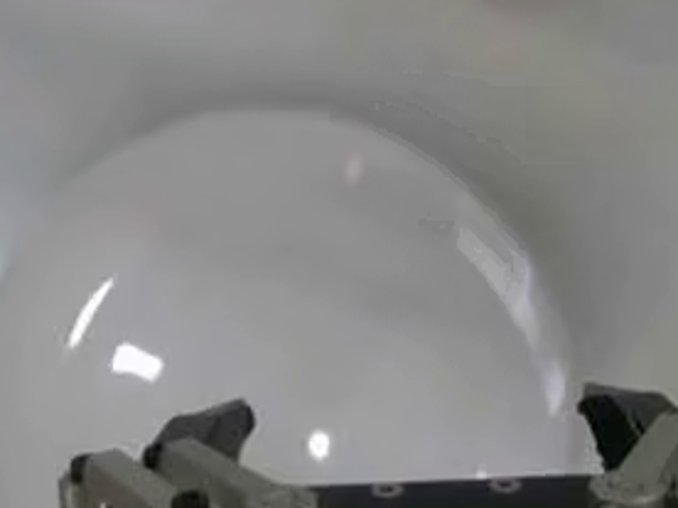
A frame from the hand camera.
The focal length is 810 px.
* **distance camera to the plate at pixel 296,322:** 44.0 cm.
* **distance camera to the surface at 47,126:** 42.9 cm.
* **the surface at 104,214 depth value:** 41.6 cm.
* **the surface at 362,415 camera range:** 44.6 cm.
* **the surface at 485,121 depth estimate:** 45.6 cm.
* **the plate at pixel 296,322 → the surface at 305,217 length:** 5.7 cm.
* **distance from camera to the surface at 416,133:** 45.2 cm.
